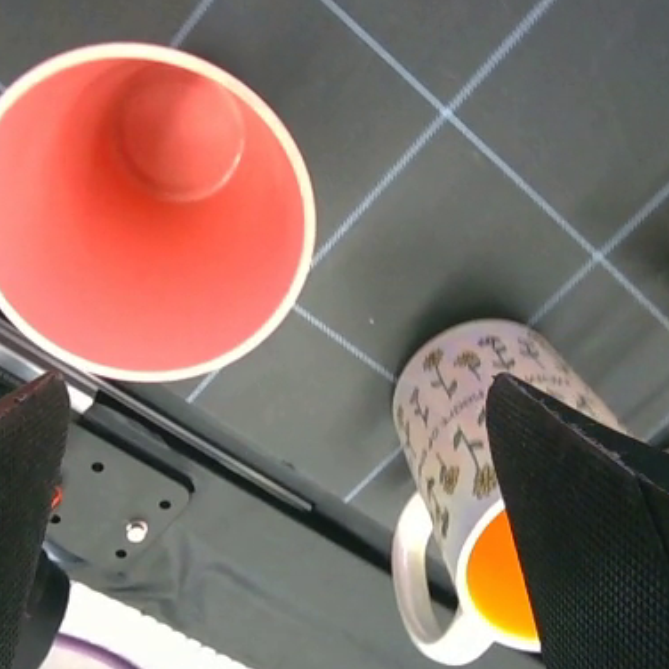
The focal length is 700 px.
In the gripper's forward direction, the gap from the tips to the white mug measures 25 mm.
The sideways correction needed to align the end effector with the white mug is 62 mm right.
